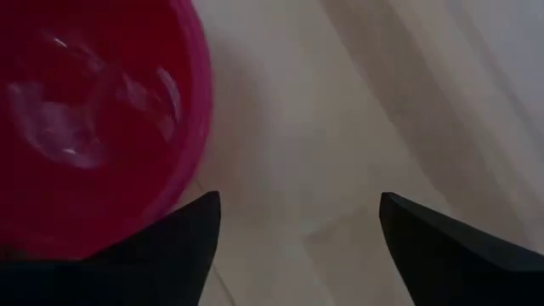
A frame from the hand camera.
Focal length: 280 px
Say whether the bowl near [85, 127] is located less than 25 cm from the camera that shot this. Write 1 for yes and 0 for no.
1
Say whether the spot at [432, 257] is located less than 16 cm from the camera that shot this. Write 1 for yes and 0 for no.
1
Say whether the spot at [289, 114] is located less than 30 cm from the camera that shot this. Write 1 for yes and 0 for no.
1
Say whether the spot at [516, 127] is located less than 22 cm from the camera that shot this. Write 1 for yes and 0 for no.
1
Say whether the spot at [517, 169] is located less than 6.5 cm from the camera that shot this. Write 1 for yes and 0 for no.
0
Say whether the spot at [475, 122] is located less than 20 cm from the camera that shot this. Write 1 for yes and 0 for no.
1
